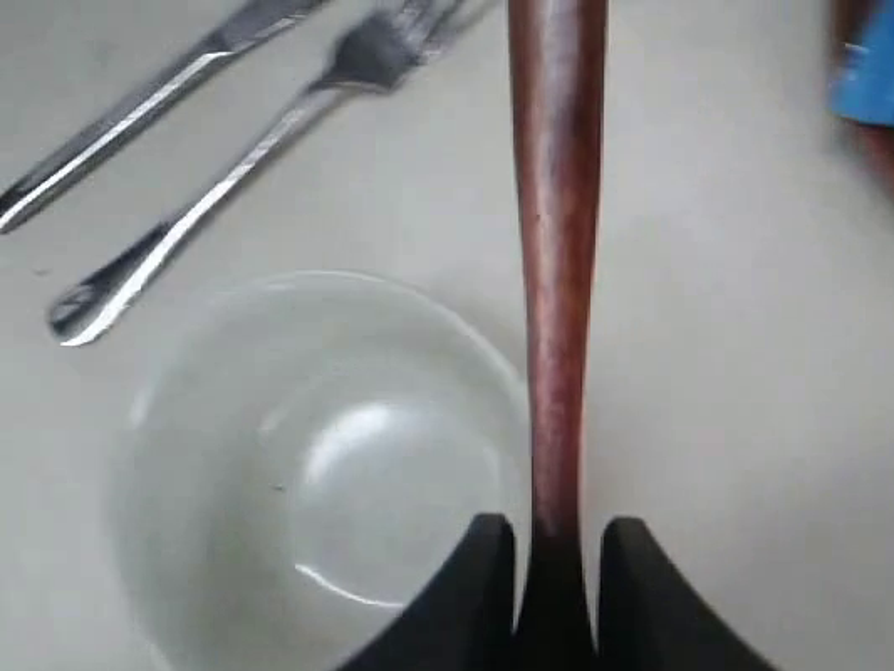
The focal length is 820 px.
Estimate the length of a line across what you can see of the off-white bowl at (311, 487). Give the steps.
Real size ≈ 12.3 cm
Edge pixels: (129, 598), (477, 334)
Size in pixels = √((477 − 129)² + (598 − 334)²) = 437 px
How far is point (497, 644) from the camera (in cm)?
9.0
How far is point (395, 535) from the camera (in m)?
0.267
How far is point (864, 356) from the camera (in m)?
0.244
